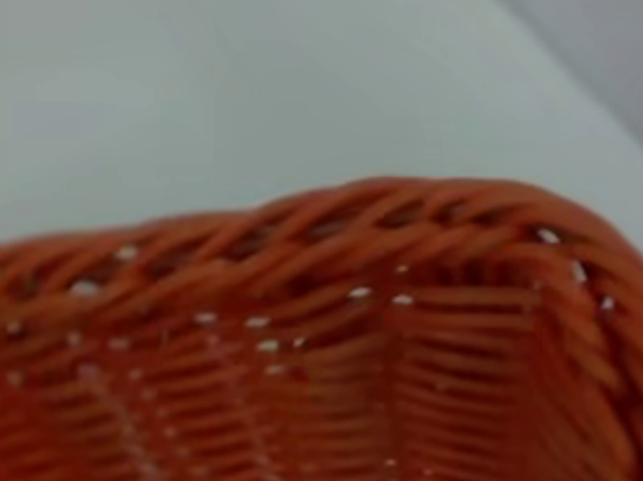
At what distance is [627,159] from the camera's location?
40.2cm

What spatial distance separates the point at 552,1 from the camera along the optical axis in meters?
0.41

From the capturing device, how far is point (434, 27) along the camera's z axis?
0.44 metres

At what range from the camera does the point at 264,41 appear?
449 mm

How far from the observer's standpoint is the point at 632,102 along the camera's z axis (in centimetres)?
39.4

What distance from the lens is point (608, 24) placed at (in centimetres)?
38.4

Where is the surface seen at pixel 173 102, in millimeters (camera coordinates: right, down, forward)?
(-45, -41, 436)

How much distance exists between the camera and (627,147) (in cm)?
40.2

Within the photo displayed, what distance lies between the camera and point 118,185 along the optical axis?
41.8cm

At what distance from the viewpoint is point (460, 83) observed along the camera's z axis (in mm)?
428
